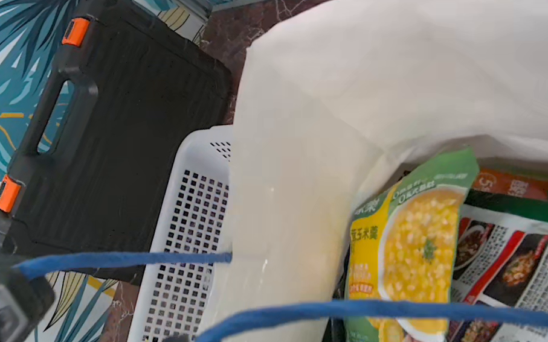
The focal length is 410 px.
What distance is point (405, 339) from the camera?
296mm

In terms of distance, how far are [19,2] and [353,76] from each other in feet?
2.040

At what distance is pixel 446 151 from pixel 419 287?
100 mm

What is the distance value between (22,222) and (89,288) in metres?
0.332

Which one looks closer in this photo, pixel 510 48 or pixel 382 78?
pixel 510 48

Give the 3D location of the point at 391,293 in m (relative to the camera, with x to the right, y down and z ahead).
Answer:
(0.075, 0.075, 0.306)

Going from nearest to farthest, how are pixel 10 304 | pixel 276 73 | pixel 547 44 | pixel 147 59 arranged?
pixel 10 304 < pixel 547 44 < pixel 276 73 < pixel 147 59

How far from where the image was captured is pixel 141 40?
54.6 cm

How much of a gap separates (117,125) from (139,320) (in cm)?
24.5

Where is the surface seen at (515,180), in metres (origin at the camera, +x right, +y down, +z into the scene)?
(0.161, 0.003, 0.321)

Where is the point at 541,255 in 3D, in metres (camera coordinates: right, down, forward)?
(0.148, 0.042, 0.273)

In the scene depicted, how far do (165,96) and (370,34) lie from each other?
436 mm

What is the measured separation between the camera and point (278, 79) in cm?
24.5

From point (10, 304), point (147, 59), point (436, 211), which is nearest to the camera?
point (10, 304)

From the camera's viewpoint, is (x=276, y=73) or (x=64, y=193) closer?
(x=276, y=73)

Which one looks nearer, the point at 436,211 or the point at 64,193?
the point at 436,211

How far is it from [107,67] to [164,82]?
0.093 metres

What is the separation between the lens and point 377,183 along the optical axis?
33.9cm

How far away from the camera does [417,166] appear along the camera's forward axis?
0.350 metres

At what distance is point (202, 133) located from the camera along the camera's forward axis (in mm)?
554

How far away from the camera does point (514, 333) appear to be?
0.843 feet

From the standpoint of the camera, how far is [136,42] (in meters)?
0.541

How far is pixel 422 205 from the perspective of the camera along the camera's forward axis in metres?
0.302
